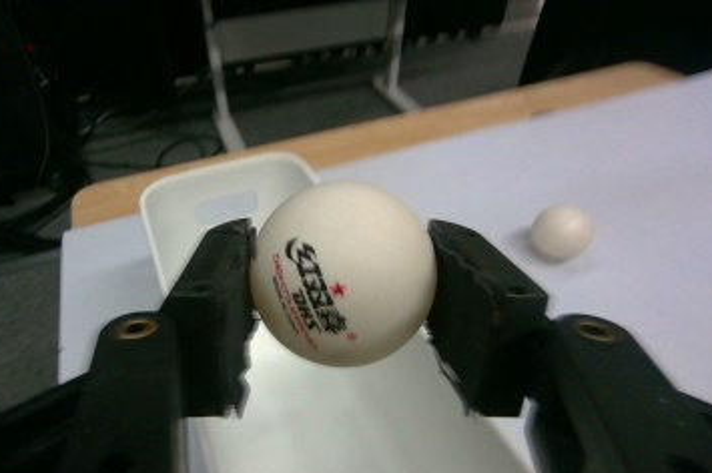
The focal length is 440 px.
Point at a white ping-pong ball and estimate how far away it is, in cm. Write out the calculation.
Location: (341, 275)
Endpoints: (251, 274), (436, 274)
Apparent span = 436 - 251 = 185 px
Physical span ≈ 3.7 cm
Distance = focal length * physical span / apparent span = 440 * 3.7 / 185 = 8.8 cm
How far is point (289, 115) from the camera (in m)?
1.83
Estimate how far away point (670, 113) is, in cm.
49.0
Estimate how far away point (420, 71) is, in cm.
212.5
